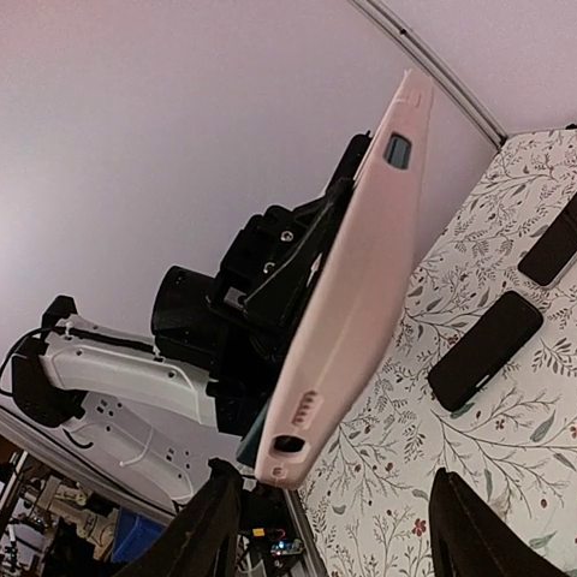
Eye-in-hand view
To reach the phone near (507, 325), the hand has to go right.
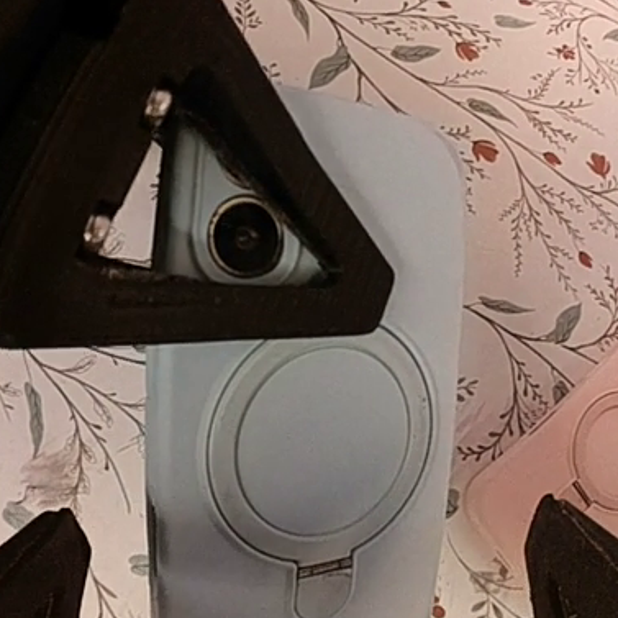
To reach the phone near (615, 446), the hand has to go right.
